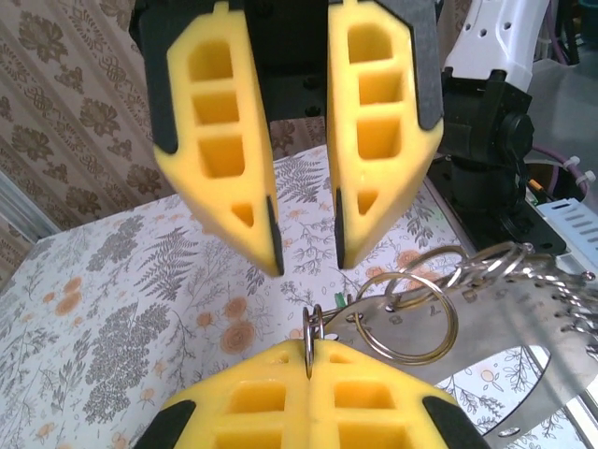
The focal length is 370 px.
Find the real distance, not the image one, between the point at column 50, row 159 and the point at column 317, row 42. (Unit: cm) About 73.2cm.
How far is the point at column 304, row 124 away from the point at column 243, row 338, in cm? About 41.7cm.
How far away does the point at column 107, row 239 sit from the point where this was shot, in cm? About 62.8cm.
Could you tell me how far apart the point at column 25, row 337 and the point at column 170, row 132 really are, in cm? About 57.3cm.
Need to know if the point at column 304, row 124 is further from the camera than the point at column 243, row 338. True or false? True.
Would you say the point at column 170, row 132 sits under 5cm away from the camera? True or false? False.
Identify whichever of the point at column 25, row 337 and the point at column 50, row 159 lies farther from the camera. The point at column 50, row 159.
